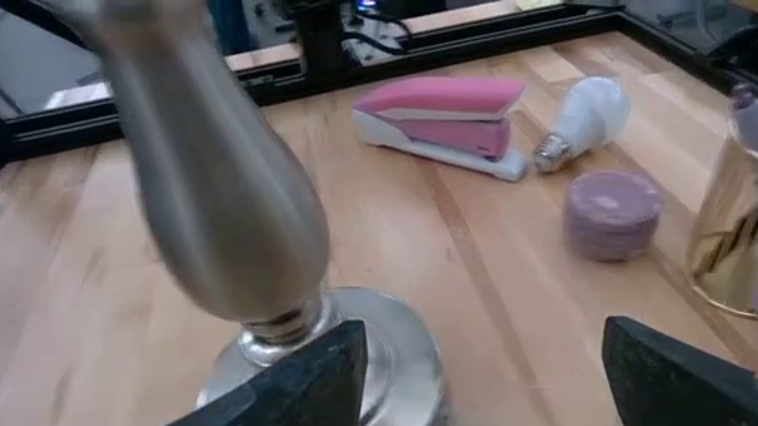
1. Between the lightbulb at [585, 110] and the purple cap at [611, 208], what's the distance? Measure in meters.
0.115 m
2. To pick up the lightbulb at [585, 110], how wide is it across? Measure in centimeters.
4.6 cm
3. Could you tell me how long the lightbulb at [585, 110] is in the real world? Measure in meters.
0.073 m
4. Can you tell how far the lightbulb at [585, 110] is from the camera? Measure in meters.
0.383 m
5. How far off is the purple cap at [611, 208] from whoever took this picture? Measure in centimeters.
30.7 cm
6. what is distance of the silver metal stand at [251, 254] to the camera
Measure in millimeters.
156 mm
